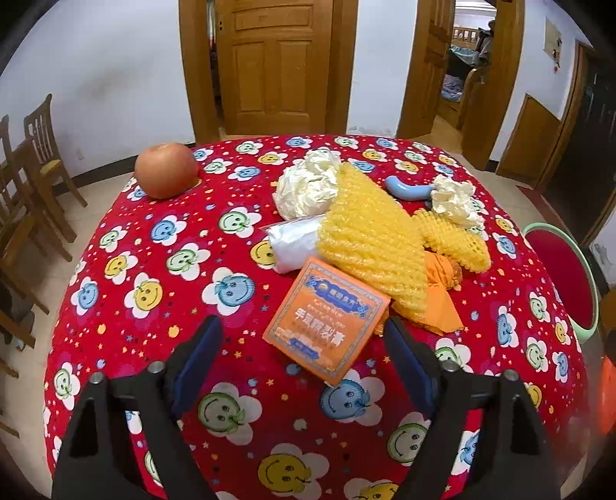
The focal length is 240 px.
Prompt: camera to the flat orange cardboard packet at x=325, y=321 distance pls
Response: 0.101 m.

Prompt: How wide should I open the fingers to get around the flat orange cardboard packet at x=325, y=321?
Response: 0.043 m.

